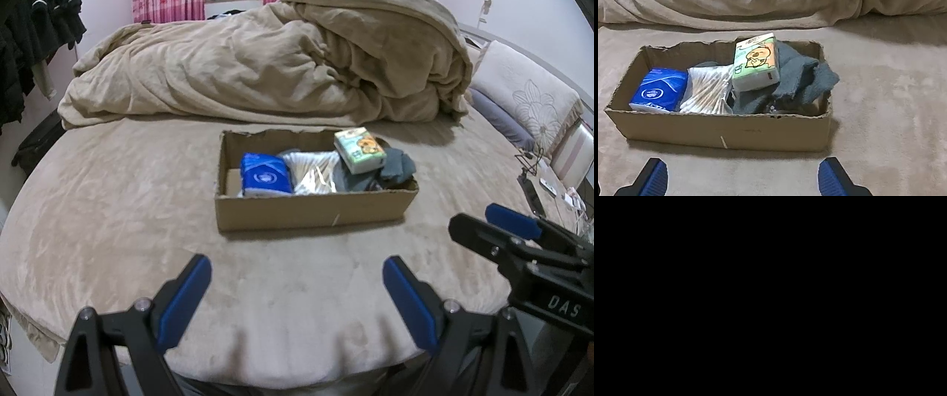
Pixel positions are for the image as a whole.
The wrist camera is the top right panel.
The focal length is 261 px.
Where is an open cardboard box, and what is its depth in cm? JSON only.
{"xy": [729, 130], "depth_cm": 26.4}
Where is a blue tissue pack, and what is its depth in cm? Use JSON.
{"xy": [659, 90], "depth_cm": 29.9}
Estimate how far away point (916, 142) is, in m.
0.250
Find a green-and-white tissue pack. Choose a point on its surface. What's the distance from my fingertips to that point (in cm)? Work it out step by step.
Where the fingertips would meet: at (745, 164), depth ≈ 12.9 cm
Green-and-white tissue pack: at (756, 61), depth ≈ 25.6 cm
Ahead = object depth - fingertip depth = 25.6 - 12.9 = 12.7 cm
Right of the fingertips ≈ 1.2 cm
Down from the fingertips ≈ -6.7 cm
Total distance = √(ahead² + right² + down²) = √(12.7² + 1.2² + (-6.7)²) = 14.4 cm
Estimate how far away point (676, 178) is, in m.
0.282
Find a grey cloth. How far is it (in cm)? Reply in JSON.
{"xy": [798, 80], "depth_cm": 24.2}
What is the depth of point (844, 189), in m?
0.092
